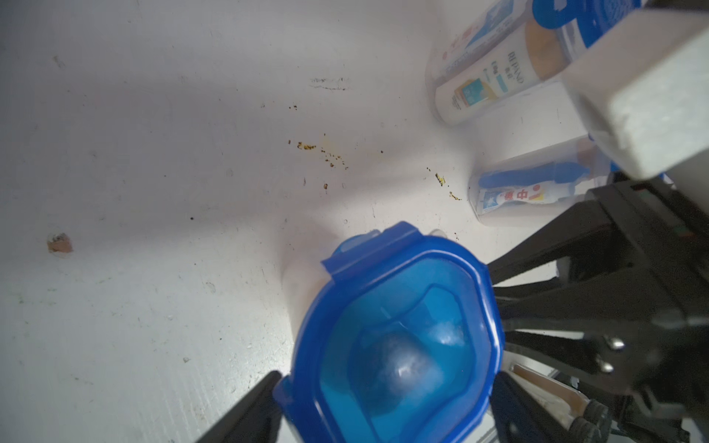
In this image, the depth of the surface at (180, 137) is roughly 6.7 in.
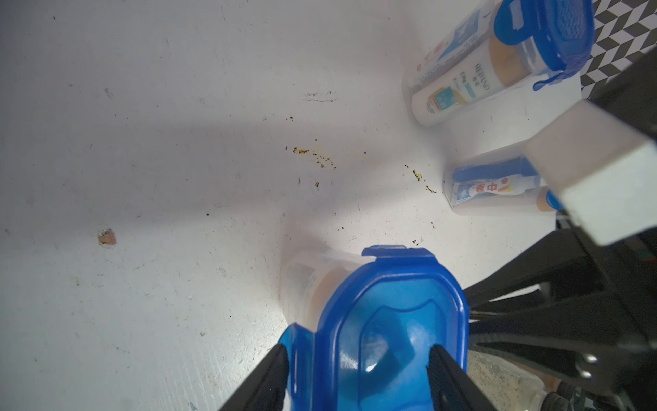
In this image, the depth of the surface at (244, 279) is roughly 8.1 in.
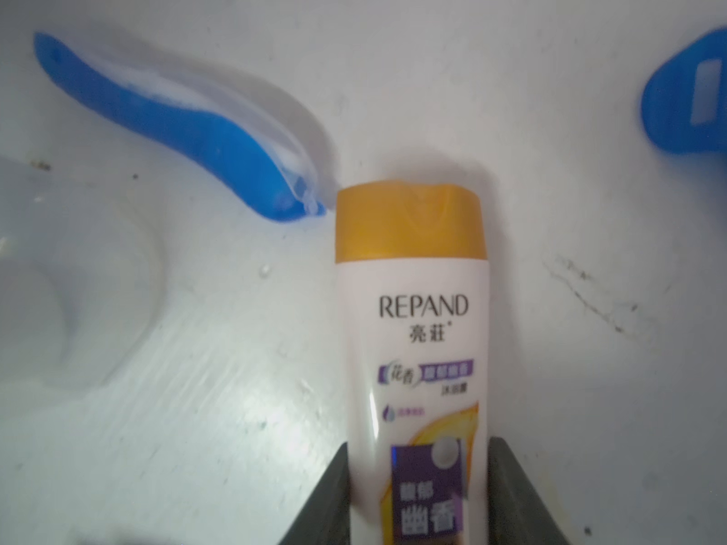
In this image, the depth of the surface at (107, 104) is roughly 4.5 in.
